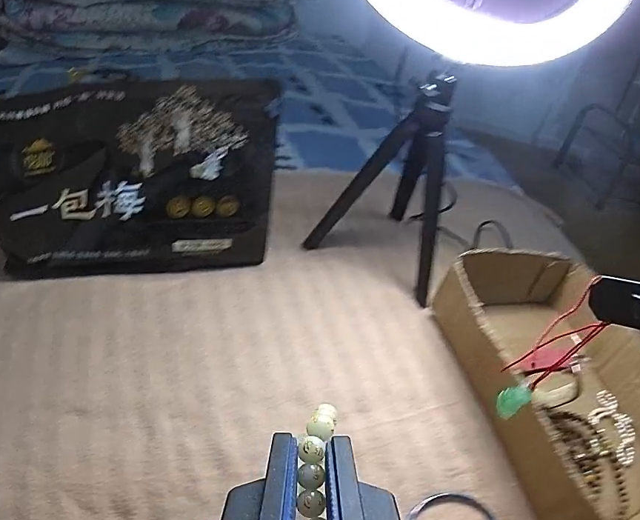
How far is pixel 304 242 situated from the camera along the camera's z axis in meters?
0.442

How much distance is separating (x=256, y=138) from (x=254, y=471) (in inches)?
9.57

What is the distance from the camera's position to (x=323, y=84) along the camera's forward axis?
36.14 inches

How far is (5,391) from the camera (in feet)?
0.812

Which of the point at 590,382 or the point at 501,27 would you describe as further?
the point at 590,382

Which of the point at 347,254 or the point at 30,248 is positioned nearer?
the point at 30,248

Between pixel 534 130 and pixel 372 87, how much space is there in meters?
1.442

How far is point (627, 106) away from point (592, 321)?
1.765 meters

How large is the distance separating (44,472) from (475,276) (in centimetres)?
37.1

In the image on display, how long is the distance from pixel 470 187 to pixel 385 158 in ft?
0.941

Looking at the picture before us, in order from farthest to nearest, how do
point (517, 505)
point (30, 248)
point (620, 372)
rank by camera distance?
point (620, 372), point (30, 248), point (517, 505)

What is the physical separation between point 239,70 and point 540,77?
5.216ft

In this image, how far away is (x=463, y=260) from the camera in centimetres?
37.6

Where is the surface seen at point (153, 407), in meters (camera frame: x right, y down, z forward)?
(-0.109, 0.093, 0.272)

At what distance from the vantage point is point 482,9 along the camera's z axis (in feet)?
0.972

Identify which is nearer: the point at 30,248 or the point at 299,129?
the point at 30,248

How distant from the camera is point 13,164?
0.933ft

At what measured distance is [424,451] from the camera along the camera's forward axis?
28.8cm

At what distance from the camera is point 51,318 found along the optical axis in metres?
0.305

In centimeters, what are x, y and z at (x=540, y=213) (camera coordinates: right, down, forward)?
(33.9, -8.1, 64.9)

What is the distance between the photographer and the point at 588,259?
131.0 cm

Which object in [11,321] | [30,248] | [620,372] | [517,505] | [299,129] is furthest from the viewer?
[299,129]

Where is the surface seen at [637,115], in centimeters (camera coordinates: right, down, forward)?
(142.7, -71.7, 164.0)
